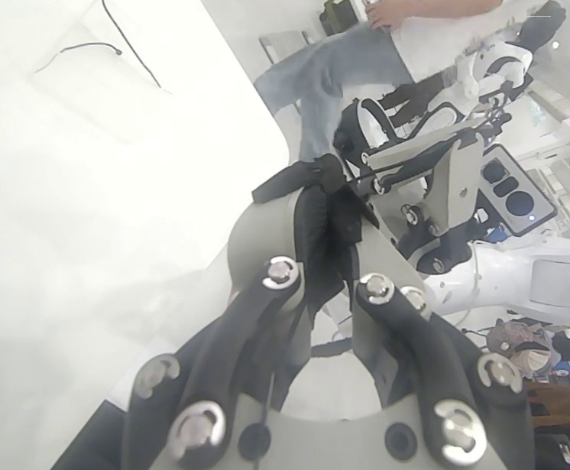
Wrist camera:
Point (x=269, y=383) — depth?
It's 8.1cm away.
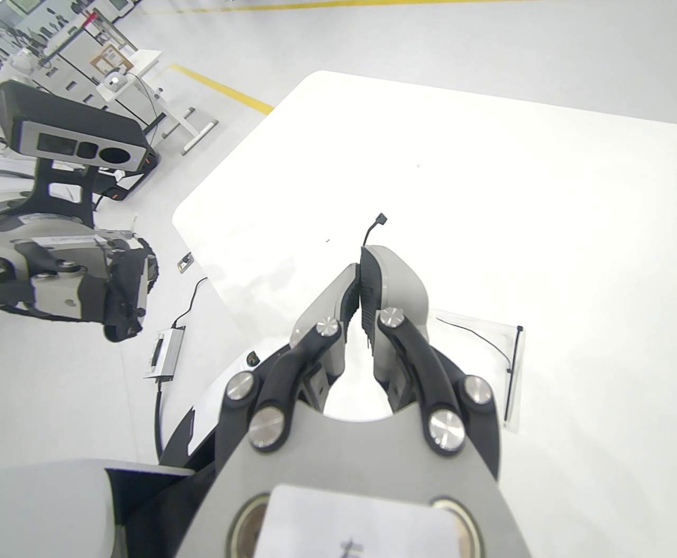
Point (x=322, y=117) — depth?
It's 57.9cm away.
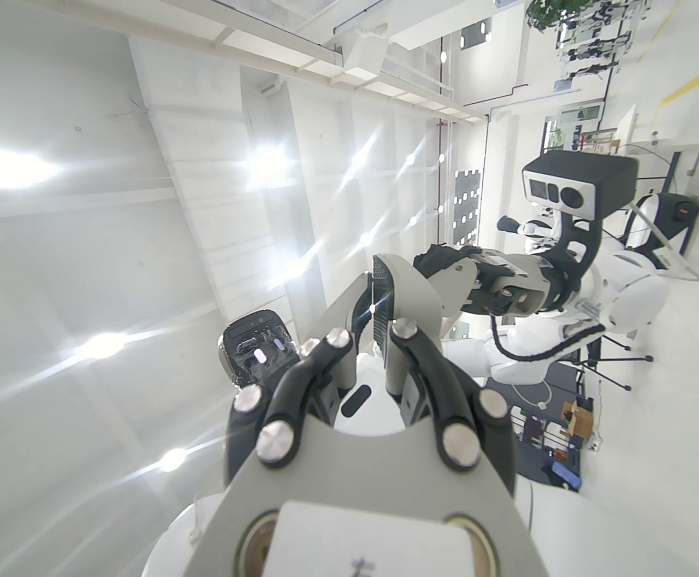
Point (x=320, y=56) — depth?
It's 440.1cm away.
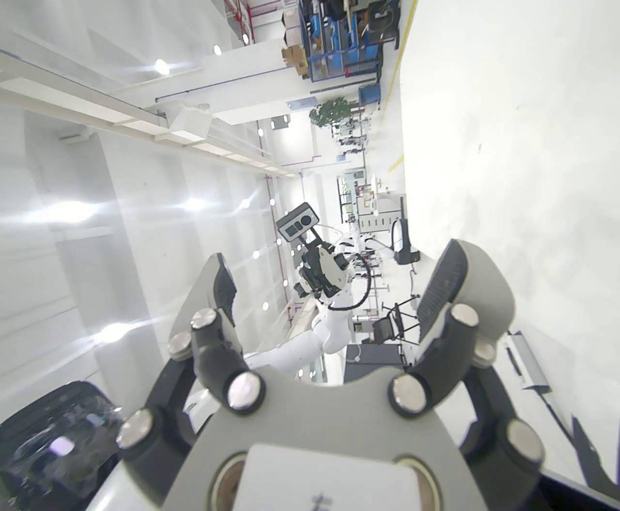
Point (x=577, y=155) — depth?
It's 16.6cm away.
